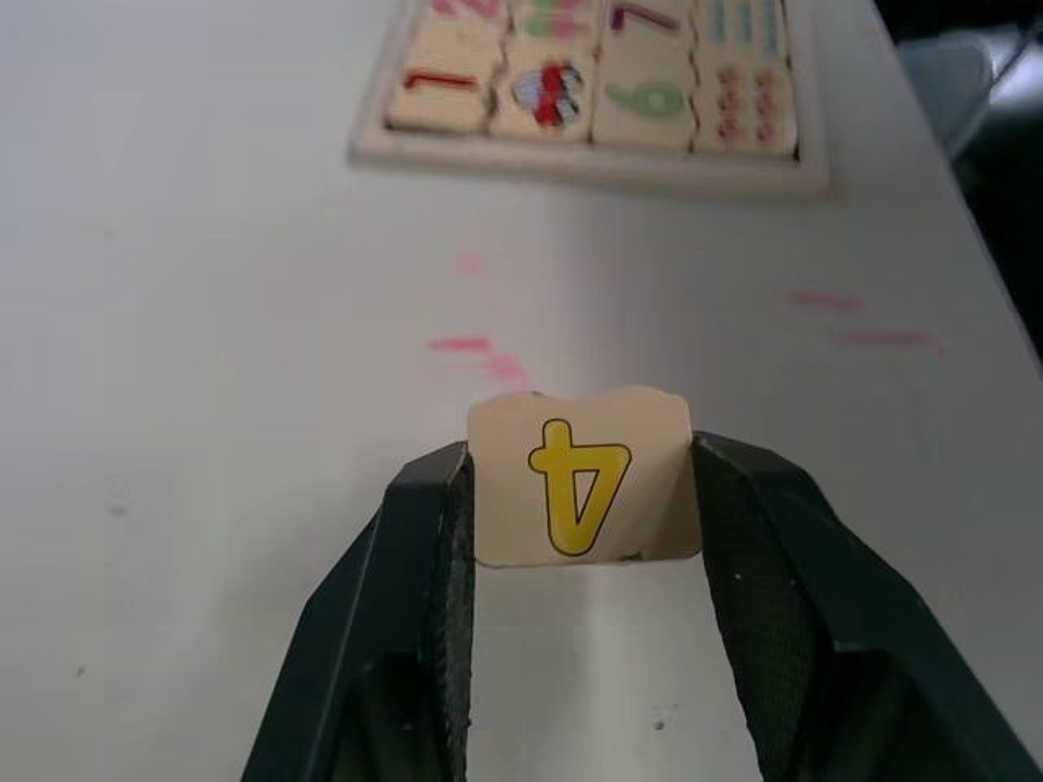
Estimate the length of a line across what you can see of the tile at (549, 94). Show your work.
Actual size ~ 2.7 cm
Endpoints: (497, 90), (593, 98)
Size in pixels = sqrt((593 - 497)**2 + (98 - 90)**2) = 96 px
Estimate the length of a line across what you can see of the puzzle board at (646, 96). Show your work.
Actual size ~ 12.9 cm
Endpoints: (369, 96), (817, 96)
Size in pixels = 817 - 369 = 448 px
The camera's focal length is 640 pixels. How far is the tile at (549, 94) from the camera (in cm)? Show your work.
Distance = focal length * actual size / size in pixels = 640 * 2.7 / 96 = 18.0 cm
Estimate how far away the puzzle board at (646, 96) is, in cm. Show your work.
Distance = focal length * actual size / size in pixels = 640 * 12.9 / 448 = 18.4 cm
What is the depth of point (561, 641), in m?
0.117
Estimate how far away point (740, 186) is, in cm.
16.8
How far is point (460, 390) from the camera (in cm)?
14.2
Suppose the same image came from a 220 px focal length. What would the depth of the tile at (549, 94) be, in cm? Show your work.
Distance = focal length * actual size / size in pixels = 220 * 2.7 / 96 = 6.2 cm
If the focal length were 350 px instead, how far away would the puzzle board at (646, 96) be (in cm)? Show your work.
Distance = focal length * actual size / size in pixels = 350 * 12.9 / 448 = 10.1 cm
